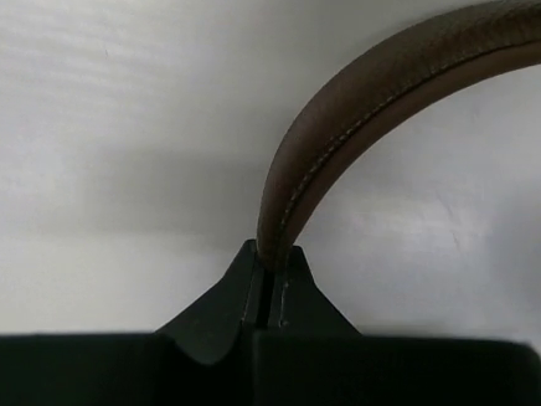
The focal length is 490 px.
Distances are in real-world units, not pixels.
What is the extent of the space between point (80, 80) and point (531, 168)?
5.59 inches

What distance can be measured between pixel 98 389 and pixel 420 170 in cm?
13.7

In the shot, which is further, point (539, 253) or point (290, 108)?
point (539, 253)

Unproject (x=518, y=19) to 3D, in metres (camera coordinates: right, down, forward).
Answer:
(0.056, -0.041, 0.106)

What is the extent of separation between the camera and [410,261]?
168 millimetres

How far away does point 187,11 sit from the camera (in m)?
0.129

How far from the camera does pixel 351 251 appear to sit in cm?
16.4

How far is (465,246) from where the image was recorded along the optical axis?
0.168m

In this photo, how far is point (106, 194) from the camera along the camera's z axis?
5.86 inches

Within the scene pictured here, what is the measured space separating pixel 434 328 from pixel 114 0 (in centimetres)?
15.3

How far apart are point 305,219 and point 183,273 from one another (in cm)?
6.3

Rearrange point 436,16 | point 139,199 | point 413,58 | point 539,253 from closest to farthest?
point 413,58
point 436,16
point 139,199
point 539,253

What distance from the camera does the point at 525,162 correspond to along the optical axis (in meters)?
0.156

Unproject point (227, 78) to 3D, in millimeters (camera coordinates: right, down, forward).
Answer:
(-12, -35, 137)

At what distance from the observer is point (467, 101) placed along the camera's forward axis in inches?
5.74

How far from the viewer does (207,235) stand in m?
0.157

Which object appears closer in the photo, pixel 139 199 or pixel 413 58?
pixel 413 58

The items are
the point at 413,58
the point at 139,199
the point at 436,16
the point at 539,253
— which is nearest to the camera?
the point at 413,58

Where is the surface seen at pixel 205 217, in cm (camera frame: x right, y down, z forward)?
(-2.0, 0.5, 15.5)

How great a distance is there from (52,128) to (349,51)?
0.086 metres

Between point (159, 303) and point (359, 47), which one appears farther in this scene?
point (159, 303)

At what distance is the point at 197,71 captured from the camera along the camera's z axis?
13.6 cm

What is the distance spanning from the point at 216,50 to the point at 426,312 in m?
0.118
